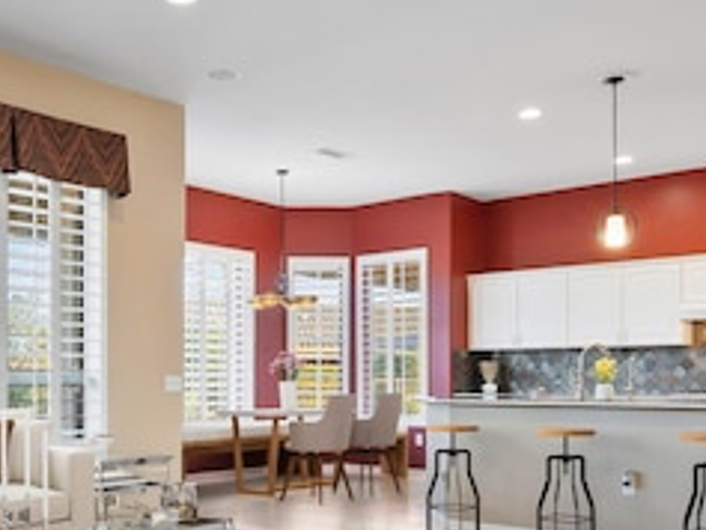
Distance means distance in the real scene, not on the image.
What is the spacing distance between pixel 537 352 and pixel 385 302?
5.59ft

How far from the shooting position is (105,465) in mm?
4202

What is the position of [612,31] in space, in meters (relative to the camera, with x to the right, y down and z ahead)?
(1.46, -1.32, 5.62)

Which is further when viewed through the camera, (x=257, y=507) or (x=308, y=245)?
(x=308, y=245)

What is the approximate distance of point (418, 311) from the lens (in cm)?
978

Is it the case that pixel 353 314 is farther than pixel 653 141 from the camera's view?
Yes

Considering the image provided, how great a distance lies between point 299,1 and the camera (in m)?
5.02

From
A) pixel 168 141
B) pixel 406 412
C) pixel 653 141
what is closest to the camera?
pixel 168 141

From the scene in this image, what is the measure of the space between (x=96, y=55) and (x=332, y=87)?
65.0 inches

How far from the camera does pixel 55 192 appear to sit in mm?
5737

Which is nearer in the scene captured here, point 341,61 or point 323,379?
point 341,61

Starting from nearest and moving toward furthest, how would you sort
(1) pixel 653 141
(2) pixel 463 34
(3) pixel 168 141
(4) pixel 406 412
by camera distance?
(2) pixel 463 34, (3) pixel 168 141, (1) pixel 653 141, (4) pixel 406 412

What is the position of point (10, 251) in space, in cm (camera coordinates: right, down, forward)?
(-215, -8, 543)

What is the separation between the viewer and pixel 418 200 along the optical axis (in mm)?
9938

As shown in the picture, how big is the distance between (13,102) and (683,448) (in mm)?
4602

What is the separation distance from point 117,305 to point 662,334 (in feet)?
17.3

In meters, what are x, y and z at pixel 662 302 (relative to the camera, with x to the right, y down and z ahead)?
(2.86, 0.40, 8.79)

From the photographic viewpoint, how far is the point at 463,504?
6227 millimetres

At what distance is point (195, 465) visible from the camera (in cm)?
879

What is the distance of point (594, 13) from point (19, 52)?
3.40 metres

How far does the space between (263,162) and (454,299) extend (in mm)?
2581

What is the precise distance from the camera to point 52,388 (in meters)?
5.53

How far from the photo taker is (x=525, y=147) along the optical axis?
26.6 feet
